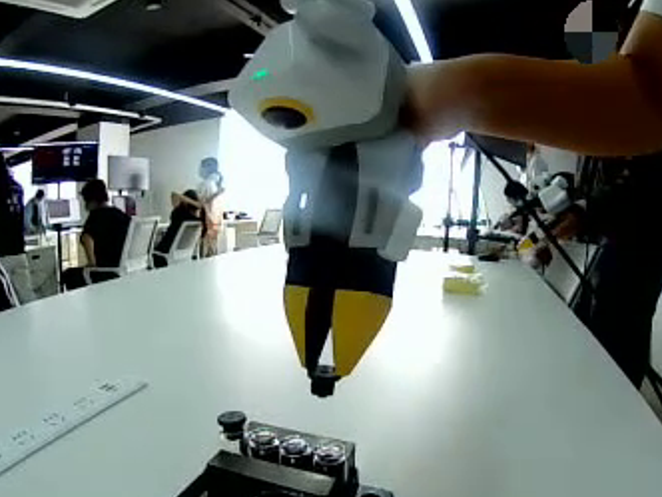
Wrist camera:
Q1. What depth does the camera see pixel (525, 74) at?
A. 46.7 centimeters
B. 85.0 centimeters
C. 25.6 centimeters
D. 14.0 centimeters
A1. C. 25.6 centimeters

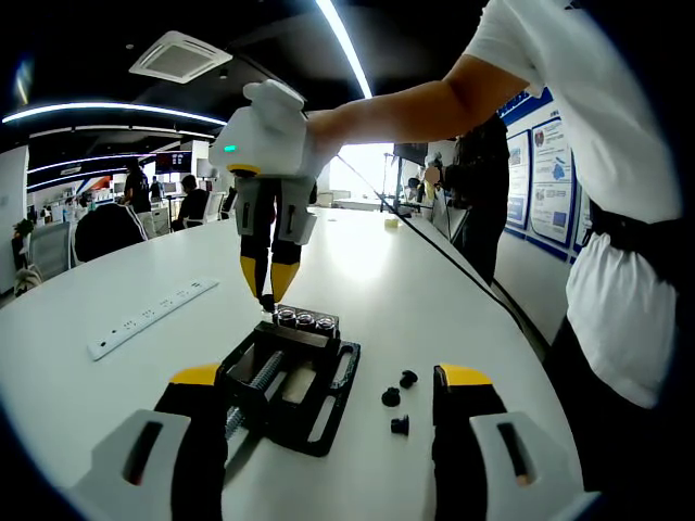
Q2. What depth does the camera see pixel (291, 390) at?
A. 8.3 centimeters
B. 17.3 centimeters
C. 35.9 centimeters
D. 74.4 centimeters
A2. B. 17.3 centimeters

